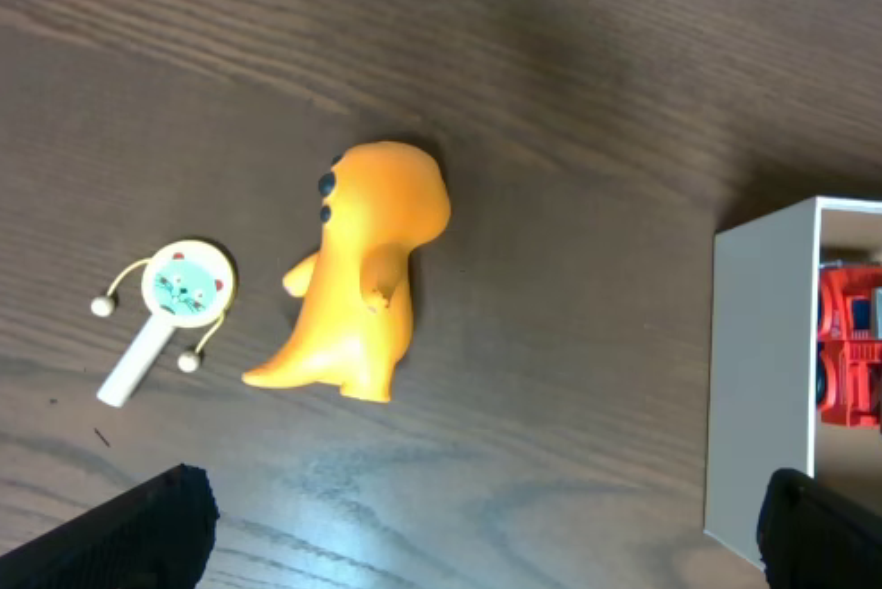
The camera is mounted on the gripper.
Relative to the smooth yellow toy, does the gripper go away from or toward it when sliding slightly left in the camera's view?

toward

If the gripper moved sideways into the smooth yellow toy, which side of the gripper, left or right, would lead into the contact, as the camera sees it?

left

